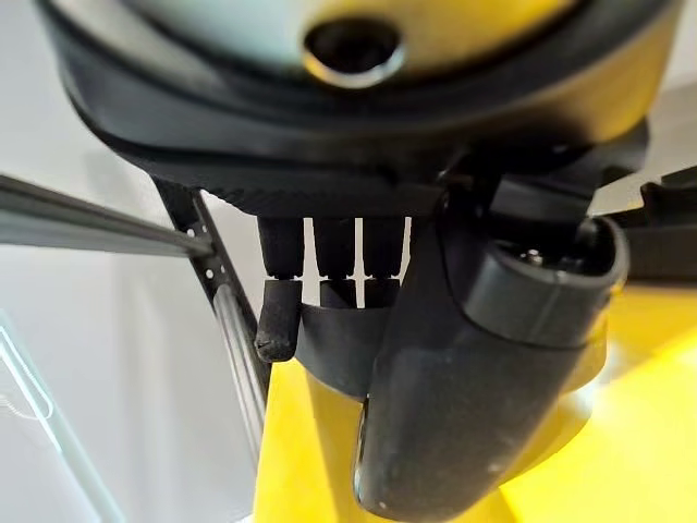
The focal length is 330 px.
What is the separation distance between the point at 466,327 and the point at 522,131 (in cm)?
3.6

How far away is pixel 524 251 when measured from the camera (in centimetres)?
6.5

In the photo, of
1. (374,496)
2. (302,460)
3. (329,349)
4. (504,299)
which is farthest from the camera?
(302,460)

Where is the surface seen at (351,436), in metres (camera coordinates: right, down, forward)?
(-0.003, 0.072, 0.147)

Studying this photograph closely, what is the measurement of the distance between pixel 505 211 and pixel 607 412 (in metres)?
0.145

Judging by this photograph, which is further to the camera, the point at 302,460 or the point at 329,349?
the point at 302,460

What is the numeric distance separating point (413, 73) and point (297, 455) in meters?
0.159

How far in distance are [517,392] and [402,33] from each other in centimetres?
6.8

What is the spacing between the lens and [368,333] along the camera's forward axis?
10.7 centimetres

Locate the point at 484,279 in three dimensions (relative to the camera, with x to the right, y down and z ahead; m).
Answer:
(0.023, 0.001, 0.061)

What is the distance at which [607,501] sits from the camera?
0.407 feet

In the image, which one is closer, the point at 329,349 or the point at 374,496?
the point at 374,496

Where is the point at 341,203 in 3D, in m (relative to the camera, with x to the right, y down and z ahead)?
(-0.005, -0.020, 0.090)

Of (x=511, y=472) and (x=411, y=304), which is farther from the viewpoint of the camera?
(x=511, y=472)

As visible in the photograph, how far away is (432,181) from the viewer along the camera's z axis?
2.54 inches

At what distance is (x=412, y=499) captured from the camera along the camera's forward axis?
88 millimetres

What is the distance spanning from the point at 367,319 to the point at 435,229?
45mm

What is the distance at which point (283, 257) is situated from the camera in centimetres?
14.2

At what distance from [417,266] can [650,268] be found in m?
0.199

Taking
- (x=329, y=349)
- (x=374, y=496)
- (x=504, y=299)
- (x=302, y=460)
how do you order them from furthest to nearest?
(x=302, y=460) → (x=329, y=349) → (x=374, y=496) → (x=504, y=299)

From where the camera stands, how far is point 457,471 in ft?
0.262

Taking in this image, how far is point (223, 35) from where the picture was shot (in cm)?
4.2

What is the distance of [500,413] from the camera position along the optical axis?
0.233 feet
